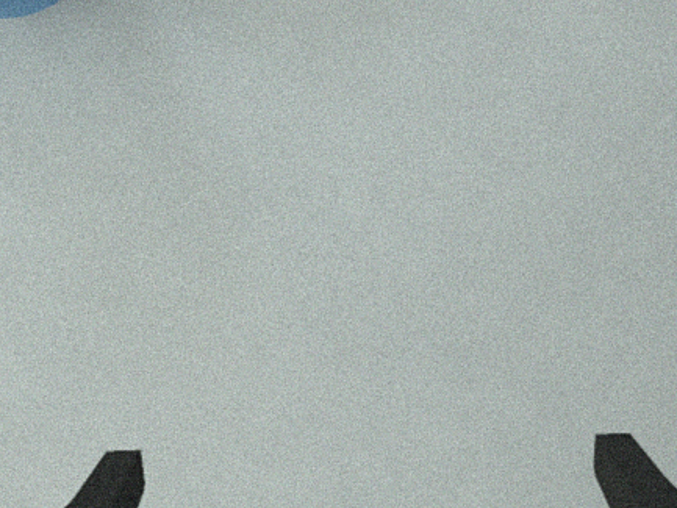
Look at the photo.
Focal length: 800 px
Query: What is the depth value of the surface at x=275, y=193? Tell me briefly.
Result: The surface at x=275, y=193 sits 0.279 metres from the camera.
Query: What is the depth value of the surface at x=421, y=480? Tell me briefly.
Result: The surface at x=421, y=480 sits 0.316 metres from the camera.
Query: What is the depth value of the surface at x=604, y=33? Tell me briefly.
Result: The surface at x=604, y=33 sits 0.261 metres from the camera.
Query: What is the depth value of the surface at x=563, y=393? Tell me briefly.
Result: The surface at x=563, y=393 sits 0.304 metres from the camera.
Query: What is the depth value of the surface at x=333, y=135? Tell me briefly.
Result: The surface at x=333, y=135 sits 0.273 metres from the camera.
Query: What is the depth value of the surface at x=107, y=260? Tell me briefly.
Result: The surface at x=107, y=260 sits 0.288 metres from the camera.
